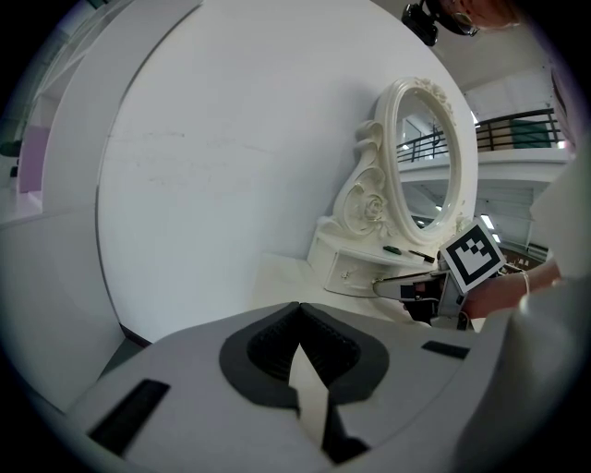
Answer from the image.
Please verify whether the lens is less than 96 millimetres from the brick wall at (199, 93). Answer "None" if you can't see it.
None

